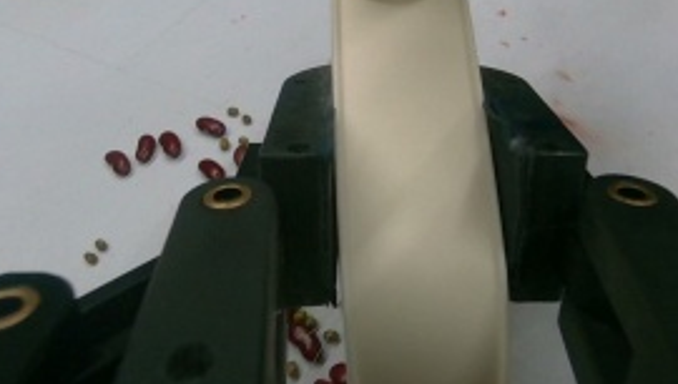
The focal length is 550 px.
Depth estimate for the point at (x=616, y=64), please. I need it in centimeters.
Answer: 26.3 centimeters
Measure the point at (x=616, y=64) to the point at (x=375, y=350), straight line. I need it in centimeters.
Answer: 24.0 centimeters
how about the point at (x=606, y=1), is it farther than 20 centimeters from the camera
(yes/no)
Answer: Yes
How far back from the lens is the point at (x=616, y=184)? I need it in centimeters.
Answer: 8.0 centimeters
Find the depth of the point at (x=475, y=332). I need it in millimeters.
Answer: 84 millimeters
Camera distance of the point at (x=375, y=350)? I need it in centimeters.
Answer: 8.5 centimeters
